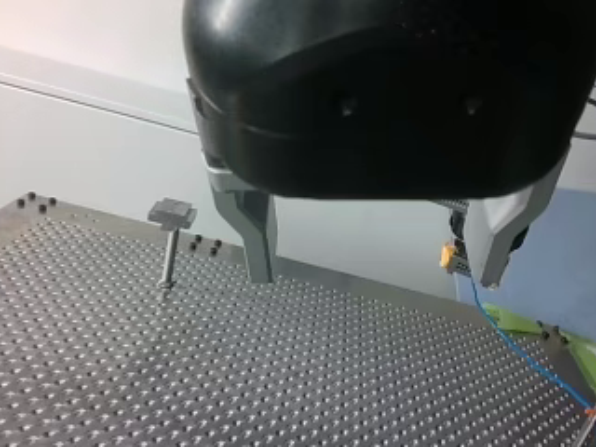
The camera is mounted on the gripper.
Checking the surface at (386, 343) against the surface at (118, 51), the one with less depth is the surface at (386, 343).
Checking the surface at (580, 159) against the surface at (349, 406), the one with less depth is the surface at (349, 406).
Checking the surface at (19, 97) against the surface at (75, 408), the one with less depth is the surface at (75, 408).
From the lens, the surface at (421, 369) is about 66.0cm away.
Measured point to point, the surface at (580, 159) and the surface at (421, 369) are 99.6cm apart.
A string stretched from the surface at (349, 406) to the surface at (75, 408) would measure 25.4cm.
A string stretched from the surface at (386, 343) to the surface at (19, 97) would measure 101.0cm.
